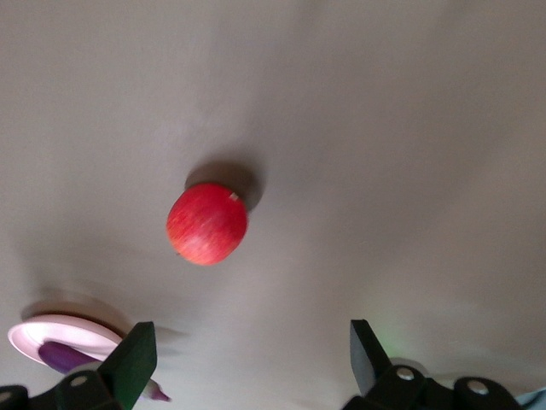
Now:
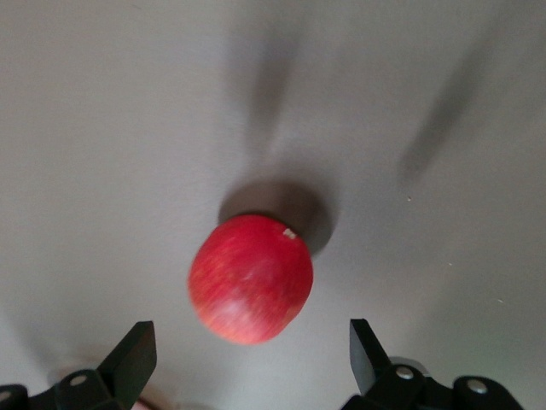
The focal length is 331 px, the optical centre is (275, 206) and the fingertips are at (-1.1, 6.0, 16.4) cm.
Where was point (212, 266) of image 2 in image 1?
[184, 215]
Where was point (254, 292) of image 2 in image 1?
[211, 231]
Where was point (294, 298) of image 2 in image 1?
[236, 235]
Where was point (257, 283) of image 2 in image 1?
[213, 225]
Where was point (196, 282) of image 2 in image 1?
[174, 225]
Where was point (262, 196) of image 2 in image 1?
[216, 170]
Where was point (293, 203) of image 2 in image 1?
[236, 176]
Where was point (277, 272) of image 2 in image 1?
[226, 220]
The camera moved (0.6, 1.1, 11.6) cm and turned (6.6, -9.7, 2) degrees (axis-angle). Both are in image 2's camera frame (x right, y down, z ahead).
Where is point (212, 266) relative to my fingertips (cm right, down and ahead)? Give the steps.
Same point in image 1: (184, 215)
Lens distortion: small
Without the rotation = (184, 215) rotated by (-6.6, 9.7, -2) degrees = (243, 255)
Shift in x = 243 - 212 = 31 px
Pixels from centre = 243 - 275 = -32 px
Depth = (focal length * move right - pixels from centre * move ahead) / shift = (331 * 0.6 - (-32) * 11.6) / 31 = (198.6 - (-371.2)) / 31 = 569.8 / 31 = 18.4 cm
Right of the camera = (x - centre x) * depth / focal length = (212 - 275) * 18.4 / 331 = -3.5 cm
Down from the camera = (y - centre y) * depth / focal length = (266 - 206) * 18.4 / 331 = 3.3 cm
Offset = (right, down, depth) - fingertips = (-3.5, 3.3, 18.4) - (-1.1, 6.0, 16.4) = (-2.4, -2.7, 2.0) cm
Between the fingers? no
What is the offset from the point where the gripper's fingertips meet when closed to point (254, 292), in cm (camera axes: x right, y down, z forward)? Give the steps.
Same point in image 1: (211, 231)
Lens distortion: small
Without the rotation = (211, 231) rotated by (-6.6, 9.7, -2) degrees = (269, 270)
Shift in y = 270 - 292 = -22 px
Pixels from centre = 270 - 206 = 64 px
Depth = (focal length * move down - pixels from centre * move ahead) / shift = (331 * 1.1 - 64 * 11.6) / (-22) = (364.1 - 742.4) / (-22) = -378.3 / (-22) = 17.2 cm
Right of the camera = (x - centre x) * depth / focal length = (254 - 275) * 17.2 / 331 = -1.1 cm
Down from the camera = (y - centre y) * depth / focal length = (292 - 206) * 17.2 / 331 = 4.5 cm
Offset = (right, down, depth) - fingertips = (-1.1, 4.5, 17.2) - (-1.1, 6.0, 16.4) = (0.0, -1.5, 0.8) cm
Between the fingers? maybe
